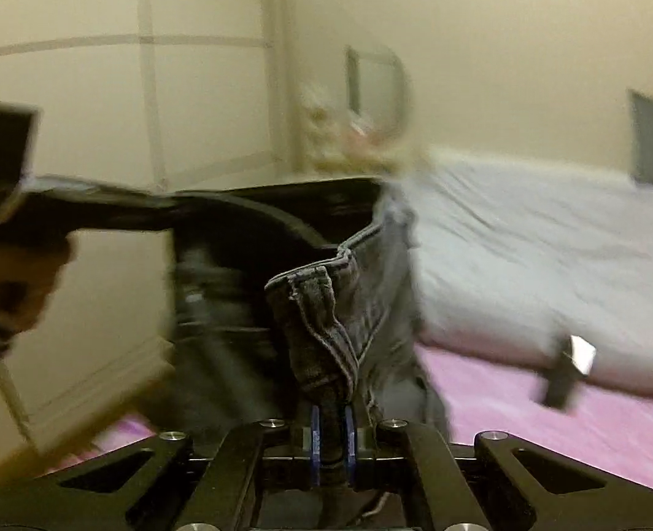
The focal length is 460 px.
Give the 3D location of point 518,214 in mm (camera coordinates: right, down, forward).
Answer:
(600, -167, 1345)

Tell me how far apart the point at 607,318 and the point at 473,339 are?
0.31 meters

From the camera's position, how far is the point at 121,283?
5.538 feet

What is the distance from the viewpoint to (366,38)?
6.569 feet

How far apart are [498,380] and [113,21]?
1.70 m

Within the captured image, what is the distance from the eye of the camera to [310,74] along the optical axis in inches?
86.21

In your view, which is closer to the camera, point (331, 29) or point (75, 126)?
point (75, 126)

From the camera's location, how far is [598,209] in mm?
1306

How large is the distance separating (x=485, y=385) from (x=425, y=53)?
1.59 meters

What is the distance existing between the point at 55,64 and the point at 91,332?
3.256ft

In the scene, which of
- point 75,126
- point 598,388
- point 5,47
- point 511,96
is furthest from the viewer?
point 511,96

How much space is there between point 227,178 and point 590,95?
5.455 feet

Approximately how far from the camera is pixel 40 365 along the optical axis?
138.4 centimetres

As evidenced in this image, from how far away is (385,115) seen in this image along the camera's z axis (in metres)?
2.08

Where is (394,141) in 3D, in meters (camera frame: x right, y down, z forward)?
(0.316, -0.586, 2.099)

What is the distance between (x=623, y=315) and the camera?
0.86m

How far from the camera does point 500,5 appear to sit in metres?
1.66

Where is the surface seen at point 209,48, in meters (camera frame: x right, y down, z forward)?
(-0.521, -0.970, 1.845)

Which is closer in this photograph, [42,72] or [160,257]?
[42,72]

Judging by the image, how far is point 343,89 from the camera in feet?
7.02

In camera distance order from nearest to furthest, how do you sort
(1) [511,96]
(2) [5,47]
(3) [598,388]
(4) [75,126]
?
(3) [598,388], (2) [5,47], (4) [75,126], (1) [511,96]

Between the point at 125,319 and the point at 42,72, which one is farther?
the point at 125,319

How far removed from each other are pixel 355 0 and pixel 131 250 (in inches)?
60.44
